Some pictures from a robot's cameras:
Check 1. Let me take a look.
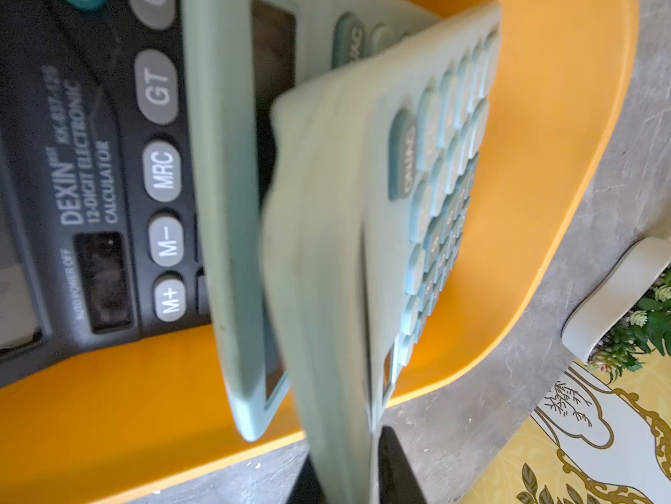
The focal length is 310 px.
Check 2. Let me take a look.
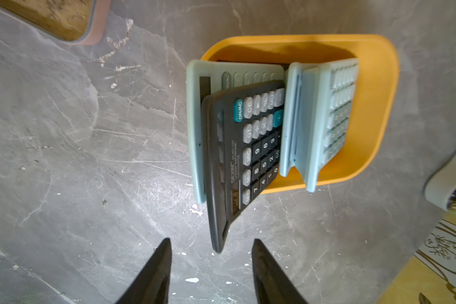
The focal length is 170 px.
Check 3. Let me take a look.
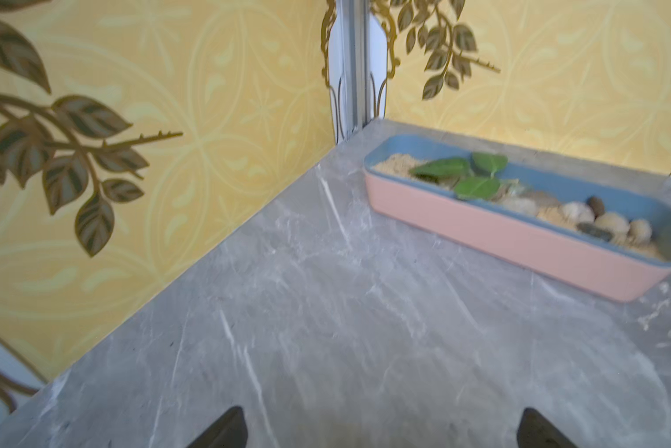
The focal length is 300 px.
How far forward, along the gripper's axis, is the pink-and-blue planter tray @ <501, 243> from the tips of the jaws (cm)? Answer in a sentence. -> It's 16.9 centimeters.
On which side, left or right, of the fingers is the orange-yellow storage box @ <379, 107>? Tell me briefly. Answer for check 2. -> Right!
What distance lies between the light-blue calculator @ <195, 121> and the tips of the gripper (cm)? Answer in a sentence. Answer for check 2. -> The light-blue calculator @ <195, 121> is 8.0 centimeters away.
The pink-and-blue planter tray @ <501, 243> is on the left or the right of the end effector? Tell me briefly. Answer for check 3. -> Hmm, right.
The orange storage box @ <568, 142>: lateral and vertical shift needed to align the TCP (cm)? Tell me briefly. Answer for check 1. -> Approximately 9.4 centimeters right and 7.3 centimeters up.
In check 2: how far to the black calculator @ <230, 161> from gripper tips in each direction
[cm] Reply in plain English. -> 1.8 centimeters right, 1.6 centimeters up and 6.2 centimeters forward in the hand's frame.
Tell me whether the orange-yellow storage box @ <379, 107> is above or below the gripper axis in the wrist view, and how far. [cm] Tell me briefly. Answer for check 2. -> 3.4 centimeters up relative to the gripper axis.
